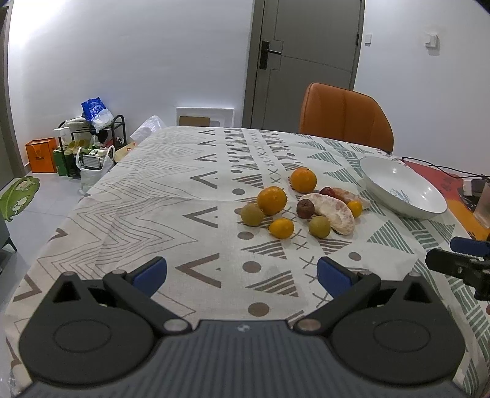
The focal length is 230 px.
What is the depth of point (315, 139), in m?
0.596
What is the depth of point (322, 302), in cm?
19.1
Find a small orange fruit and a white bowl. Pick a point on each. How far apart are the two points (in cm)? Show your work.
Small orange fruit: pixel (281, 228), depth ≈ 25.6 cm
White bowl: pixel (400, 188), depth ≈ 40.3 cm
Difference in the image plane ≈ 30.0 cm
Depth difference = 40.3 − 25.6 = 14.7 cm
Total distance = √(difference in the image plane² + depth difference²) = √(30.0² + 14.7²) = 33.4 cm
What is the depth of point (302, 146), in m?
0.520
